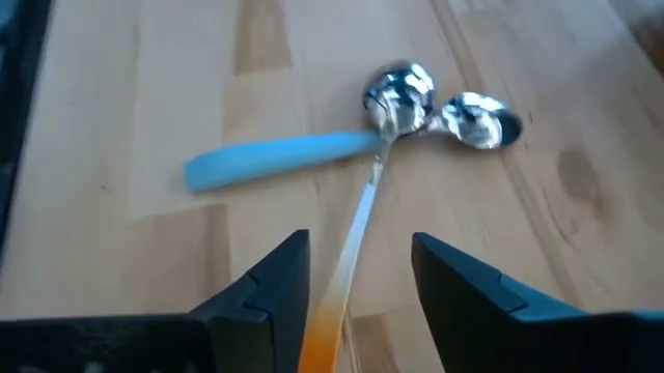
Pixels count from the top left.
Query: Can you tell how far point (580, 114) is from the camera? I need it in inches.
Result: 6.3 in
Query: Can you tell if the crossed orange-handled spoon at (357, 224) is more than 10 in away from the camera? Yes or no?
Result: No
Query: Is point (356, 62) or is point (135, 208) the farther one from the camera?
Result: Point (356, 62)
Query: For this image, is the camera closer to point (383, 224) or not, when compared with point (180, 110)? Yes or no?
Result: Yes
